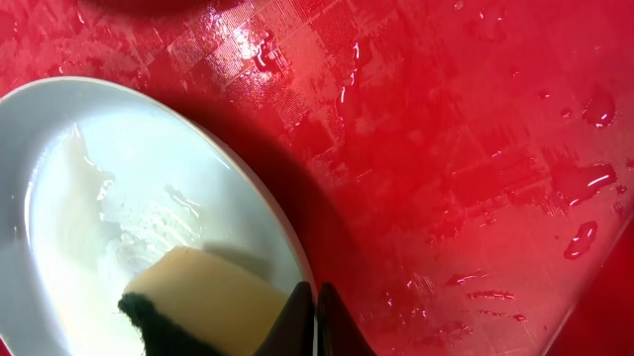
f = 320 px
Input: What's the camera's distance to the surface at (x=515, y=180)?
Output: Looking through the camera, the surface at (x=515, y=180) is about 3.6 inches away.
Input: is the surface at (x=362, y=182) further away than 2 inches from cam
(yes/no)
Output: yes
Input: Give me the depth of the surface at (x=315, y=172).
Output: The surface at (x=315, y=172) is at a depth of 4.3 inches.
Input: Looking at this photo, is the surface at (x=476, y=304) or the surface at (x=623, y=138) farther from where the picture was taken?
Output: Between the surface at (x=476, y=304) and the surface at (x=623, y=138), the greater distance from the camera belongs to the surface at (x=476, y=304).
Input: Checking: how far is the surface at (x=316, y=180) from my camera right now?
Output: The surface at (x=316, y=180) has a depth from the camera of 4.3 inches.
